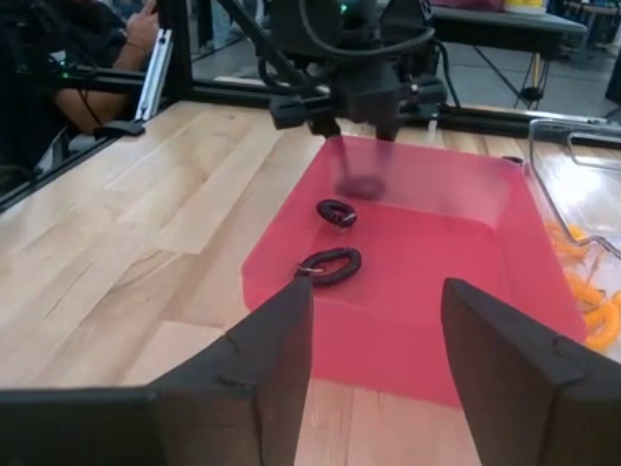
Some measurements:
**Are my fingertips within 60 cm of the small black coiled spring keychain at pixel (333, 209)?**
Yep.

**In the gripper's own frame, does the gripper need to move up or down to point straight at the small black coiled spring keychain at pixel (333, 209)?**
Down.

